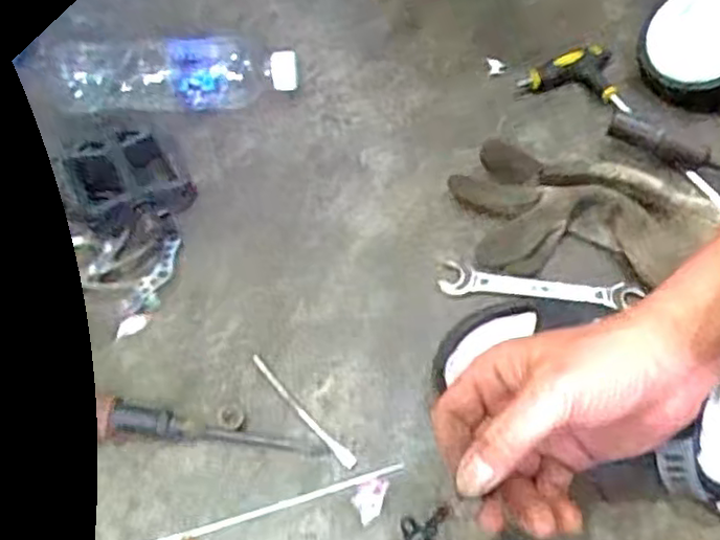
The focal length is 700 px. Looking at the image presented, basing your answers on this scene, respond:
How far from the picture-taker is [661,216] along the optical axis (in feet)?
1.75

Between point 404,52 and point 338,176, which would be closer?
point 338,176

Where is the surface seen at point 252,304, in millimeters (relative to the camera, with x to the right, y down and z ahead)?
(-81, 26, 531)

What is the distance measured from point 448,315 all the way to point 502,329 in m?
0.06

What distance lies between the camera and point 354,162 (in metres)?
0.60

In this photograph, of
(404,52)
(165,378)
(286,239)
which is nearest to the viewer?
(165,378)

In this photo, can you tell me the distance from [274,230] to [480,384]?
0.25 m

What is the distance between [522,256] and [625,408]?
0.21m

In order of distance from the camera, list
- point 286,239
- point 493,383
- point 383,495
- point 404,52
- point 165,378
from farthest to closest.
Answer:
point 404,52 > point 286,239 > point 165,378 > point 383,495 > point 493,383

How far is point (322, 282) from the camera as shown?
544mm

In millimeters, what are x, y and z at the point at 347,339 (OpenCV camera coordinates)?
(-9, 51, 519)

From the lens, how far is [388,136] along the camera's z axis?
624 millimetres

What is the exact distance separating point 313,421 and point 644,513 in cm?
22.0

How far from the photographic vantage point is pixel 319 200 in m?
0.58

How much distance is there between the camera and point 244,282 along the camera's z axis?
53.7cm

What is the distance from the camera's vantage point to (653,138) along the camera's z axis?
57.3 centimetres

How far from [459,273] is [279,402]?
0.544 feet

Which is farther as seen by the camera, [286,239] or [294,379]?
[286,239]

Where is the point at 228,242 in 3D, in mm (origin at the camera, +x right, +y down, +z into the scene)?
(-104, -22, 557)

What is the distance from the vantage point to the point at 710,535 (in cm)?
43.3

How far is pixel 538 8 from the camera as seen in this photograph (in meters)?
0.77

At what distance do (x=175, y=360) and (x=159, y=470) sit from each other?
0.269 ft

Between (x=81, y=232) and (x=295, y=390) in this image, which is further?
(x=81, y=232)
